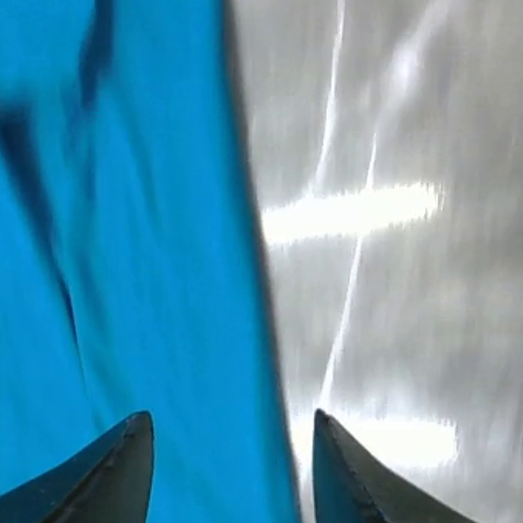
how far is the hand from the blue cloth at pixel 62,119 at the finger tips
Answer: 0.21 m.
